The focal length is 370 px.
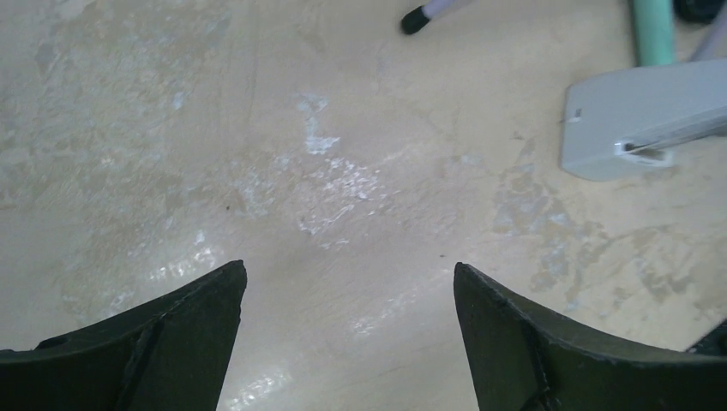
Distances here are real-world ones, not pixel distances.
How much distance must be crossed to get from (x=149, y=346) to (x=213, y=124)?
27.4 centimetres

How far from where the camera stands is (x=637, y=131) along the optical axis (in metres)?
0.350

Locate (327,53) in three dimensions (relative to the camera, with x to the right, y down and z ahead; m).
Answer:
(-0.040, -0.148, 0.349)

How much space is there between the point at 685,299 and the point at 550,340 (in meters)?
0.560

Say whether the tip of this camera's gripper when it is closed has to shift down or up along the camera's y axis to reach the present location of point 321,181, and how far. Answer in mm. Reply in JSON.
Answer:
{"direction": "up", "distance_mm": 49}

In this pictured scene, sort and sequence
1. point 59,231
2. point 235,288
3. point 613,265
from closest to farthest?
1. point 235,288
2. point 59,231
3. point 613,265

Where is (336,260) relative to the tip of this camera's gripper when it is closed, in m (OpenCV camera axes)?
(-0.023, 0.025, 0.199)

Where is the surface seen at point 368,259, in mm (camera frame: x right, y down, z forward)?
(-1, 49, 356)

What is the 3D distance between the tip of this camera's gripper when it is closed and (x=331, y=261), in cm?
20.2

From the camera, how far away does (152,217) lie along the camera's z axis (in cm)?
30.4

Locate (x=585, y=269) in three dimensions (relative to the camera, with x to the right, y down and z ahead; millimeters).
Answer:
(256, 72, 431)

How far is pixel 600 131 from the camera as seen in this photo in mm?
382

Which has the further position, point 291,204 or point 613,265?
point 613,265

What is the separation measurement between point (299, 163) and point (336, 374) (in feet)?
0.660

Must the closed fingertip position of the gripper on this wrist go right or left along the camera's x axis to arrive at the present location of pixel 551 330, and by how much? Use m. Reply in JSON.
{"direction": "right", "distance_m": 0.048}

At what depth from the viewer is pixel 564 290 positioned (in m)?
0.421

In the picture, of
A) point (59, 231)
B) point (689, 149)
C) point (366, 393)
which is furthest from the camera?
point (689, 149)

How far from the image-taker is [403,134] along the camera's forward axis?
1.211 feet

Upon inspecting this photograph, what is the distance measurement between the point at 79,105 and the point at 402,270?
31.0 centimetres

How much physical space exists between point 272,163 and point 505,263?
0.265 meters

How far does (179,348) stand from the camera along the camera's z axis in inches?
3.71

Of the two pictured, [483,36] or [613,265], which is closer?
[483,36]

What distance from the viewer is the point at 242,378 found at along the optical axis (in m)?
0.322

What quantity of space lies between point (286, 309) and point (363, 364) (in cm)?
9.2

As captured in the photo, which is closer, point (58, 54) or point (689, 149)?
point (58, 54)

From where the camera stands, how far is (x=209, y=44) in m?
0.320

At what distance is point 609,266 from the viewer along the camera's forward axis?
0.441 meters
